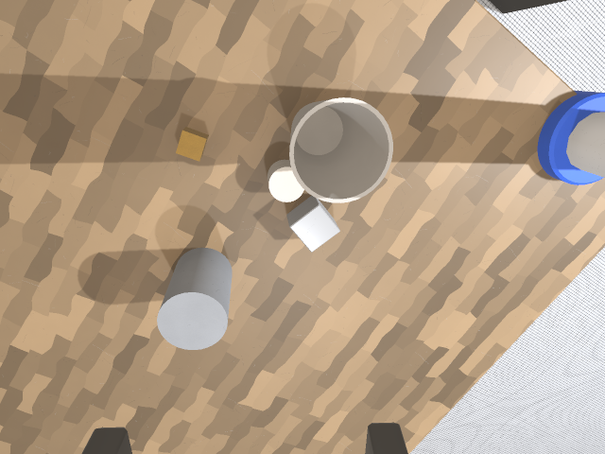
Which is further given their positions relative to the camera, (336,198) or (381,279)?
(381,279)

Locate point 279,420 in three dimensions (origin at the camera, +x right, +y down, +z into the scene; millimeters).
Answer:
(-29, 244, 503)

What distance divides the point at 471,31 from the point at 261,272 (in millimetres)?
304

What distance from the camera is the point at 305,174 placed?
0.307 meters

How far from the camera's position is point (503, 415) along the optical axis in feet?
4.976

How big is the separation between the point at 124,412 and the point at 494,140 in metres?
0.511

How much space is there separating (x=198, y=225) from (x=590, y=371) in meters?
1.689

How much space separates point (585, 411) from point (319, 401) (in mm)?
1607

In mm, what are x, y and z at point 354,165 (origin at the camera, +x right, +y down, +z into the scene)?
(42, -51, 328)

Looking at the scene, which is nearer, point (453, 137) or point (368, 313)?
point (453, 137)

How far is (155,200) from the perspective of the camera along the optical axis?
38.0 centimetres

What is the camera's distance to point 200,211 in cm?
39.0

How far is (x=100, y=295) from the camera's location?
0.410m

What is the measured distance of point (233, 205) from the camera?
0.391 meters

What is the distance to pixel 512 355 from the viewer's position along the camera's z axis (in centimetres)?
140.7

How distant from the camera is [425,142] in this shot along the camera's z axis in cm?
39.0

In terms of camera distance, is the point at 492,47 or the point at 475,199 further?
the point at 475,199
